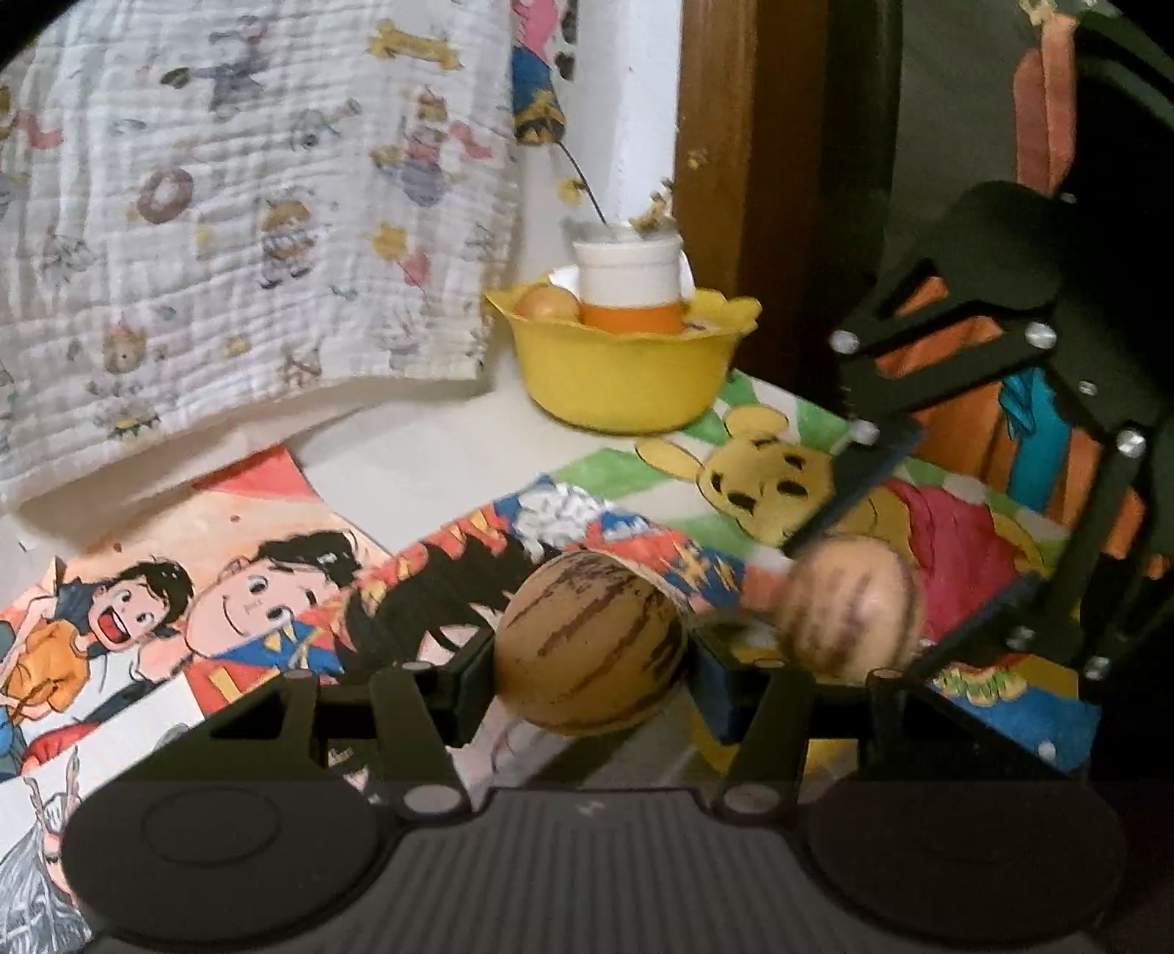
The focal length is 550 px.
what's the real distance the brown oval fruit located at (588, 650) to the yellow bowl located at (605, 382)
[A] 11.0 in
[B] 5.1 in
A
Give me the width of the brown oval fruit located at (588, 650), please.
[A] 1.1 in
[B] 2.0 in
B
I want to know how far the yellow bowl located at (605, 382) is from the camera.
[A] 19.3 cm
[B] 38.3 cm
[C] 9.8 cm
B
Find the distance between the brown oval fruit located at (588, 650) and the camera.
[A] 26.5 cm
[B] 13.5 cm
B
